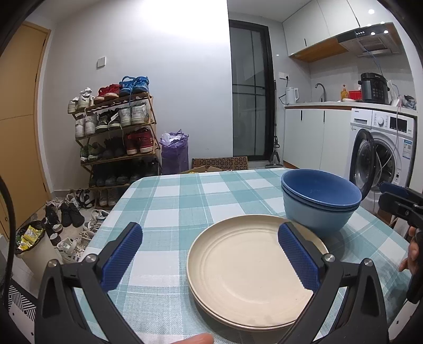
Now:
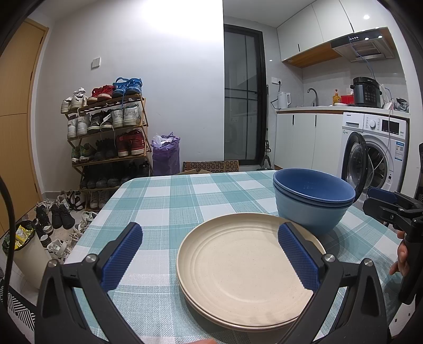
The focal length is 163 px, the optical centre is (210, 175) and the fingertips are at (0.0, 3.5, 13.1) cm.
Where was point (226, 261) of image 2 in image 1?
[234, 262]
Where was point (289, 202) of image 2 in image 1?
[296, 205]
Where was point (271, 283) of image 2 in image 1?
[275, 285]
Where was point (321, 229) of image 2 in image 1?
[327, 231]
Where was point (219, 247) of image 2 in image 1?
[228, 249]
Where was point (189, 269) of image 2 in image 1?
[198, 271]
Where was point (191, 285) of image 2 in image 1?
[200, 285]
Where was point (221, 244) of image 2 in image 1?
[229, 246]
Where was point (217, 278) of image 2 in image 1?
[225, 279]
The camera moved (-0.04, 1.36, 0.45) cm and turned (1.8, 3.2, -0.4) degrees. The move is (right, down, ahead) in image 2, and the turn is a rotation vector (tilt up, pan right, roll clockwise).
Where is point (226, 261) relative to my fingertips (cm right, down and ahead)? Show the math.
In image 1: (234, 262)
Lens distortion: too large to triangulate
Estimated depth ≈ 20.2 cm
Right of the camera ≈ 2.2 cm
Down from the camera ≈ 11.8 cm
From the fingertips = (right, down, depth) - fingertips = (2.2, 11.8, 20.2) - (0.0, 3.5, 13.1) = (2.2, 8.3, 7.1) cm
Between the fingers? no
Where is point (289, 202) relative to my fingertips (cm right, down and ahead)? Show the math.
In image 1: (296, 205)
Lens distortion: too large to triangulate
Estimated depth ≈ 22.8 cm
Right of the camera ≈ 12.2 cm
Down from the camera ≈ 4.1 cm
From the fingertips = (right, down, depth) - fingertips = (12.2, 4.1, 22.8) - (0.0, 3.5, 13.1) = (12.2, 0.6, 9.7) cm
Between the fingers? no
